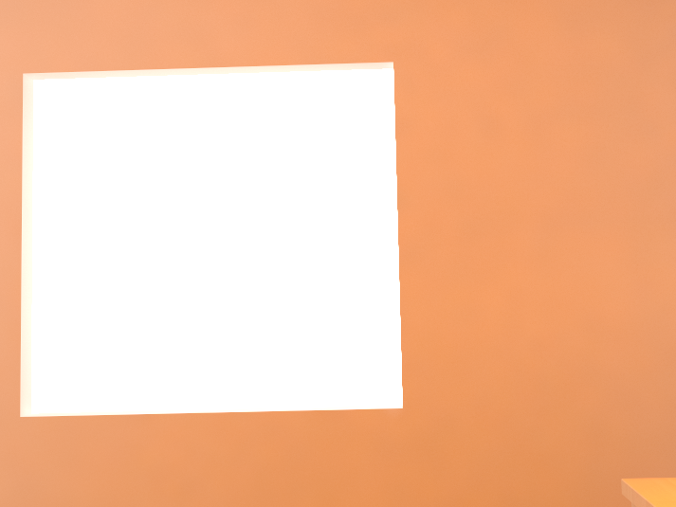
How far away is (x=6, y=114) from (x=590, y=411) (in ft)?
8.45

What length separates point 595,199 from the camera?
10.6ft

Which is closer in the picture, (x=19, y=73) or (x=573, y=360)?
(x=573, y=360)

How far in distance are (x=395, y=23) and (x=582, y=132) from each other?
0.86 m

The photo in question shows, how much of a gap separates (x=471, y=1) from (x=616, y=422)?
174 cm

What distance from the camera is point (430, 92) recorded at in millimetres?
3294

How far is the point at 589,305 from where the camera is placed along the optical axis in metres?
3.21

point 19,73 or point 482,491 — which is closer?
point 482,491

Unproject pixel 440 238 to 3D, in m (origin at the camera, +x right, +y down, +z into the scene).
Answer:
(0.40, -0.06, 3.26)

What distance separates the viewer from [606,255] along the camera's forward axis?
10.5 ft

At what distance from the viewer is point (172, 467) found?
329 cm

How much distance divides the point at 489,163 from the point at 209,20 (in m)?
1.26

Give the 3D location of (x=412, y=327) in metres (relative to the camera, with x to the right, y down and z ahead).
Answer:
(0.29, 0.29, 3.25)

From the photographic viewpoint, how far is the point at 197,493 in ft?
10.8

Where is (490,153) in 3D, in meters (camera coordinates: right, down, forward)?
(0.60, -0.39, 3.26)

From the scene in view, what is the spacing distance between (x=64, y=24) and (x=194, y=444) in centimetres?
175

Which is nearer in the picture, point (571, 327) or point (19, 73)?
point (571, 327)

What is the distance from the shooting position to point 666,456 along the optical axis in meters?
3.16

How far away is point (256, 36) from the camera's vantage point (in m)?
3.35

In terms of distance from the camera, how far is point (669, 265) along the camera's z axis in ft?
10.5

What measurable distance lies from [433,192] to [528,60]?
2.13 feet
